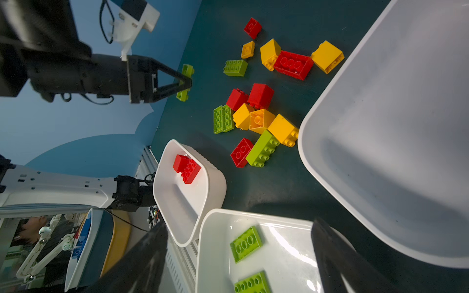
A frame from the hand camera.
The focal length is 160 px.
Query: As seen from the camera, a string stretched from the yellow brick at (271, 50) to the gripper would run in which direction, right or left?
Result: left
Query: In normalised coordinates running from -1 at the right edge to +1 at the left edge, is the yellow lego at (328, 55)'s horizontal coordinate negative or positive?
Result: negative
